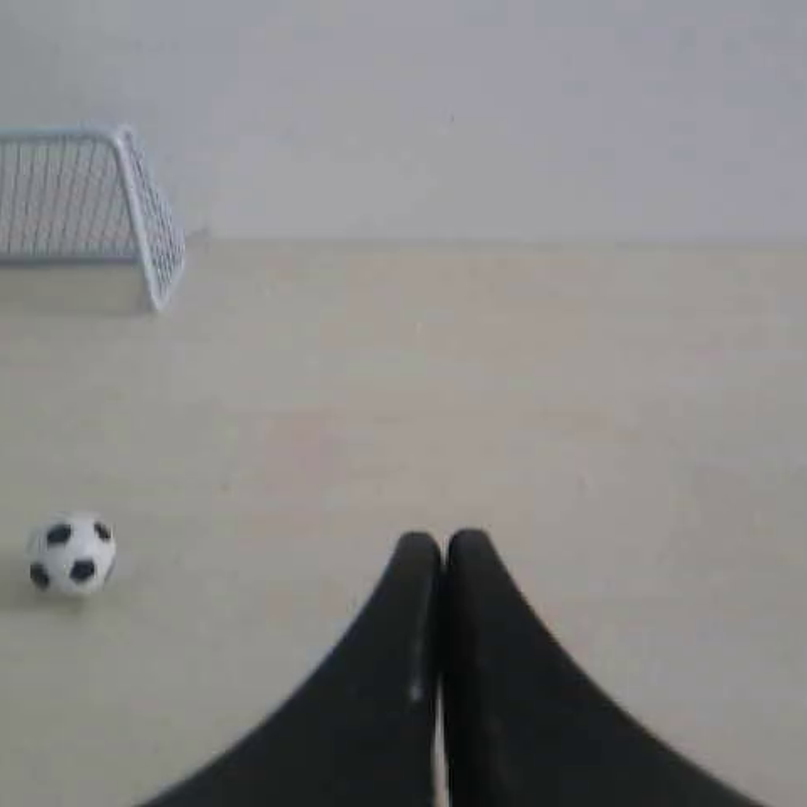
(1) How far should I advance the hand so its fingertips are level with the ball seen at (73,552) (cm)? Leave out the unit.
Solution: 19.4
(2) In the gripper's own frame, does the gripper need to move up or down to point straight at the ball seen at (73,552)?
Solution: down
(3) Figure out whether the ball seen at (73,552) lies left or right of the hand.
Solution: left
